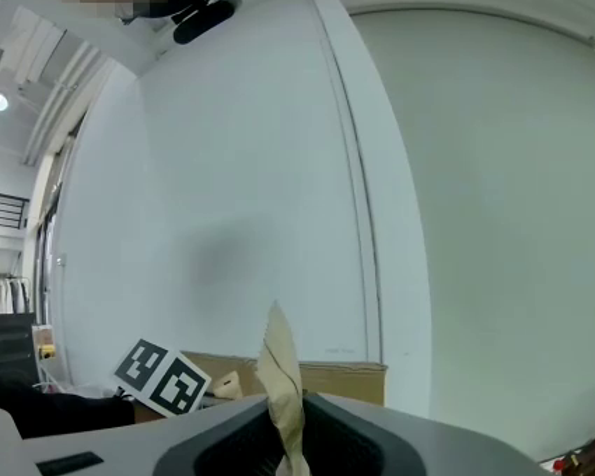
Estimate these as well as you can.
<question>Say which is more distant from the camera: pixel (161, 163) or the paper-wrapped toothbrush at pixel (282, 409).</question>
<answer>pixel (161, 163)</answer>
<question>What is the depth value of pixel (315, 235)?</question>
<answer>about 18.6 inches</answer>
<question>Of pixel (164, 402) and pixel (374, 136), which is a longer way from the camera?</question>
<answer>pixel (374, 136)</answer>
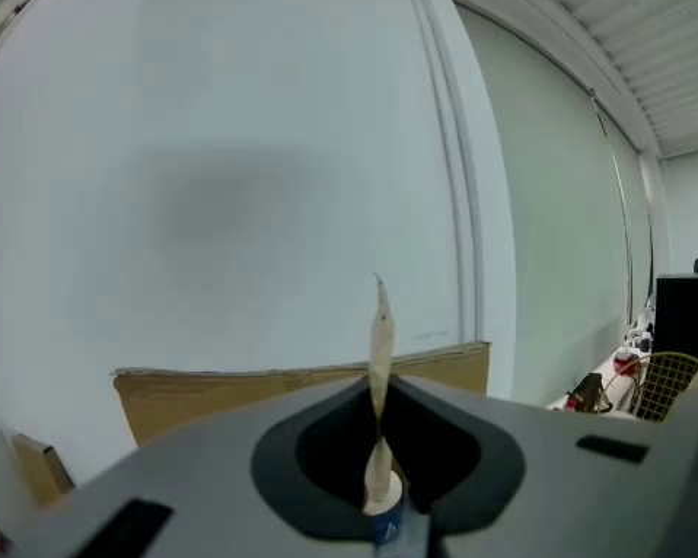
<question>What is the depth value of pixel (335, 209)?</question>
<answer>about 12.3 inches</answer>
